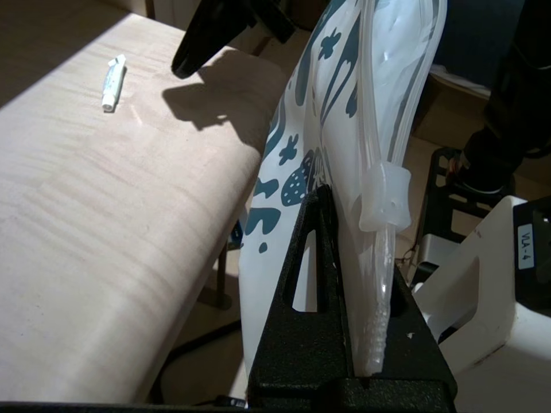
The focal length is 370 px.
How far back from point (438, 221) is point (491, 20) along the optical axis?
45.1 centimeters
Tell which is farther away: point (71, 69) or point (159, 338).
Point (71, 69)
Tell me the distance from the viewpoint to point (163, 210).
30.6 centimeters
